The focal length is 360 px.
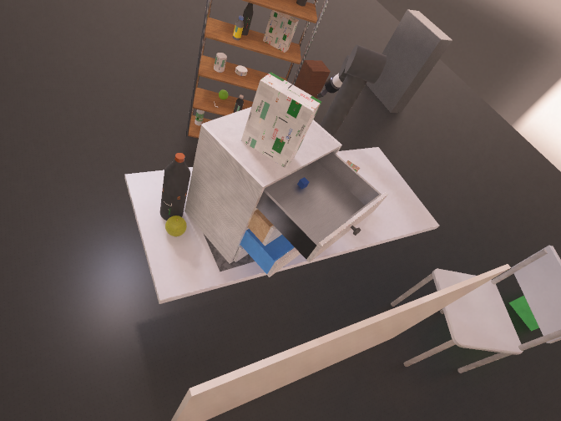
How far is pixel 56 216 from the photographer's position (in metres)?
2.024

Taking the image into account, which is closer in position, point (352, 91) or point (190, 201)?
point (352, 91)

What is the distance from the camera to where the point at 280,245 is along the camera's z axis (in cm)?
130.0

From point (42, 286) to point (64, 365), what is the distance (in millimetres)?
427

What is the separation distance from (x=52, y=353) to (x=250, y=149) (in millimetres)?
1403

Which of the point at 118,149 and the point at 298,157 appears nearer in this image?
the point at 298,157

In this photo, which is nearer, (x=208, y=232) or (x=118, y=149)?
(x=208, y=232)

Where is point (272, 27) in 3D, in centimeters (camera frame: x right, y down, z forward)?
(-5.1, -116.1, 228.2)

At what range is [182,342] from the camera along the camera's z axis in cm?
184.0

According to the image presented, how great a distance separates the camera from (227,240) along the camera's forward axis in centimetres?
126.0

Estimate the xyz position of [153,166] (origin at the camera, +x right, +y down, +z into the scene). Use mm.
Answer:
(-898, -309, 2482)

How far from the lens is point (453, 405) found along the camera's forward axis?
7.011 ft

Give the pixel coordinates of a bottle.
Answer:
(174, 188)

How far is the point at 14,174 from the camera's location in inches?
82.48

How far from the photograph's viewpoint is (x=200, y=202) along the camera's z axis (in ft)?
4.196

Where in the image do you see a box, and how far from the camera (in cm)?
(279, 119), 97.9 cm

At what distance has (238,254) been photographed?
1.282 meters

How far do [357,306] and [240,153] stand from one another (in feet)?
5.316

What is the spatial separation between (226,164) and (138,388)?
124.5 centimetres
